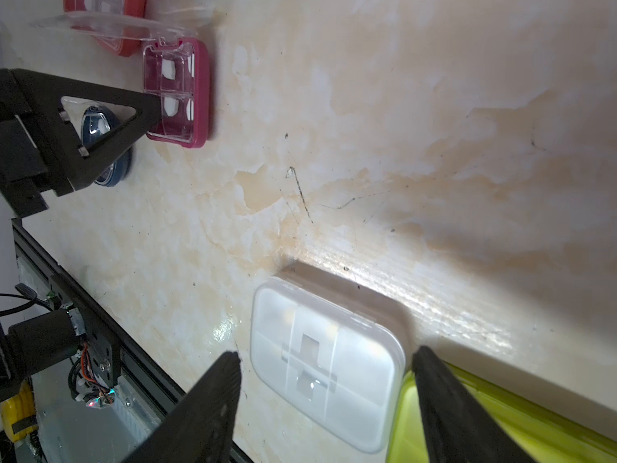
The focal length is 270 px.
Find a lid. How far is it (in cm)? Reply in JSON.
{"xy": [326, 357], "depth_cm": 15.5}
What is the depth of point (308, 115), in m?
0.16
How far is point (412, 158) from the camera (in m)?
0.14
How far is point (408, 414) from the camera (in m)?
0.13
